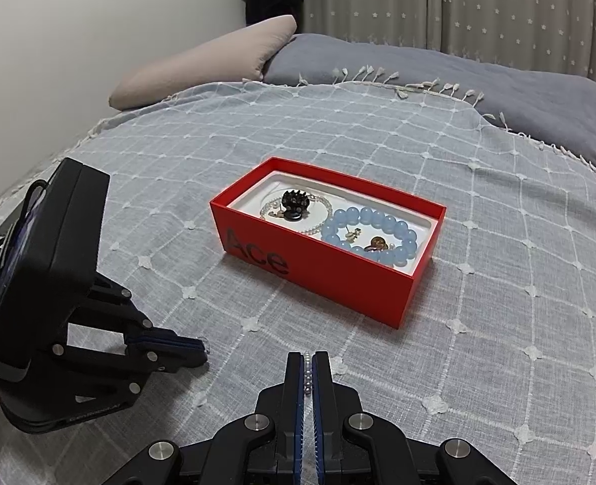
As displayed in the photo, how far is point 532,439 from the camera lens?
0.130 metres

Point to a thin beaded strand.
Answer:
(308, 373)

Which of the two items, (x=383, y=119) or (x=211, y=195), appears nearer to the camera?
(x=211, y=195)

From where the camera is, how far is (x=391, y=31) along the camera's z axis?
5.784 feet

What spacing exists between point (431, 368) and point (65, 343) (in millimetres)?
231

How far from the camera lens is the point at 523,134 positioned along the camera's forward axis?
0.512m

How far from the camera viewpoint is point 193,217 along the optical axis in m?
0.348

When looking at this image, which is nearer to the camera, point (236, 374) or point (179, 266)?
point (236, 374)

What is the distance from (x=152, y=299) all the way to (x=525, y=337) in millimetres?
326

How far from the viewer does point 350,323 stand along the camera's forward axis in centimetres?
22.5

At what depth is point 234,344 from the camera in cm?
21.7

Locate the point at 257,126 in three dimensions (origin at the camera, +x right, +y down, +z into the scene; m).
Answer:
(-0.077, -0.221, 0.556)

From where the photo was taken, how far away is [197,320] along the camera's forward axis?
0.238 metres

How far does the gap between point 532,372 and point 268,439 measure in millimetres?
213

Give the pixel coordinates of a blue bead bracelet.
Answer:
(378, 235)

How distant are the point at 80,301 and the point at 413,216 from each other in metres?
0.239

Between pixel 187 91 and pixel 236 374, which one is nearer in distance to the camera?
pixel 236 374

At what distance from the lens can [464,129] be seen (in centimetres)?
52.5

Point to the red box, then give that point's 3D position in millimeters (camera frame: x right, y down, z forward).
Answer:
(322, 274), at (18, 24, 228)

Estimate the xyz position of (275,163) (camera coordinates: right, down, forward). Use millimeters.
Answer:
(-24, -82, 313)
